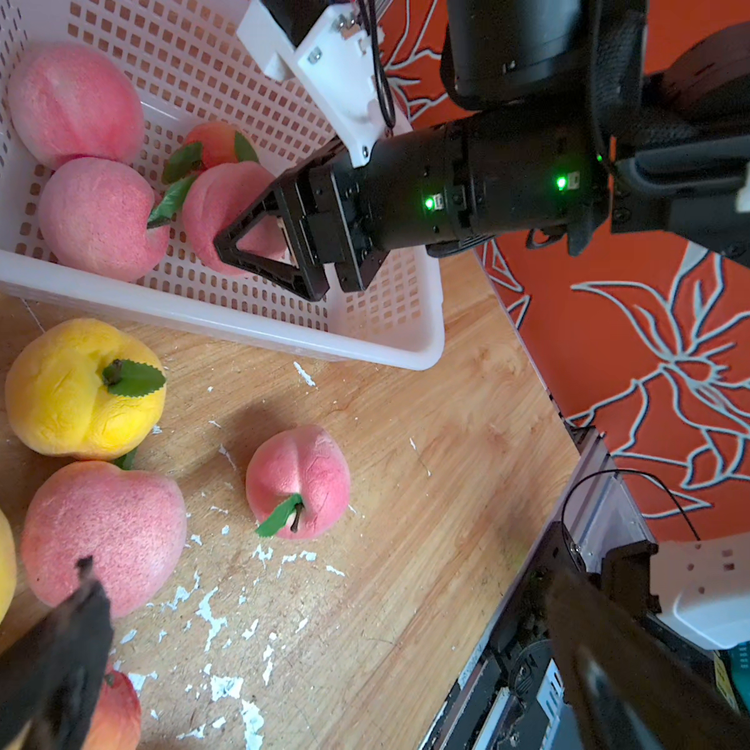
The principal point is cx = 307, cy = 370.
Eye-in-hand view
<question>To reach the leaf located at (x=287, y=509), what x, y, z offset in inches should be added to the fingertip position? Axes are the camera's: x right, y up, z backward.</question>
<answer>(-0.8, -1.5, -7.0)</answer>
